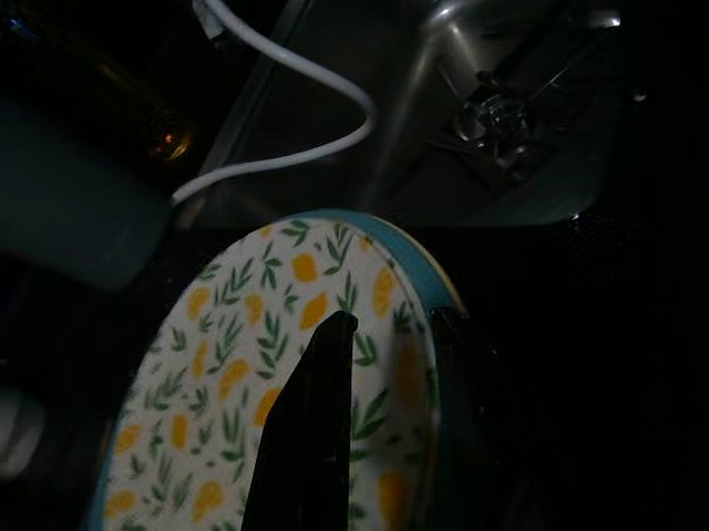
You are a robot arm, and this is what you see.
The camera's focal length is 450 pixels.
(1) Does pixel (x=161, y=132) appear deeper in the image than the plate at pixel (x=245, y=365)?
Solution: Yep.
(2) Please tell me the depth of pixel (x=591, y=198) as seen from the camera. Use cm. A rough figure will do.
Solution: 16 cm.
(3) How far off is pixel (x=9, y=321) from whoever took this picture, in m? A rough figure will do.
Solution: 0.45 m.
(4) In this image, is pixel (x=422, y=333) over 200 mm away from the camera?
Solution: Nope.
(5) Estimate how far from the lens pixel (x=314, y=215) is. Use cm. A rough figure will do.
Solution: 20 cm.
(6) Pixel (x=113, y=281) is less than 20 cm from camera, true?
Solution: Nope.
